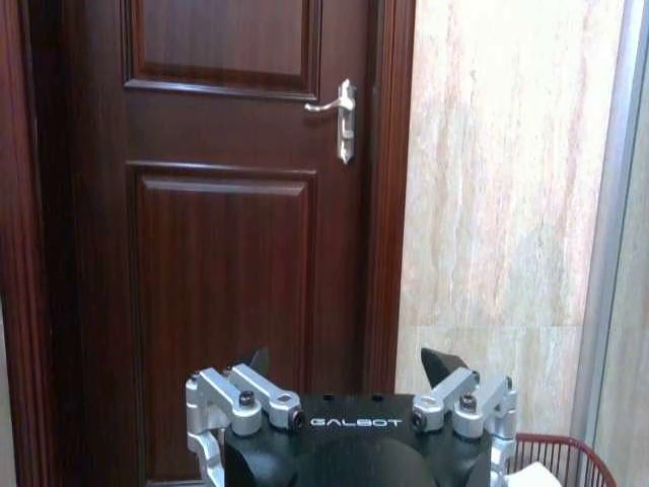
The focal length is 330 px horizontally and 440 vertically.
the dark brown panelled wooden door seen at 224,204 z distance from camera = 785 mm
Euclidean the spot at 198,207–the dark brown panelled wooden door seen at 224,204 = 61 mm
depth order the spot at 198,207 vs the spot at 249,439 - farther = the spot at 198,207
the spot at 384,86 z-depth = 685 mm
the spot at 461,247 distance from viewpoint = 758 mm
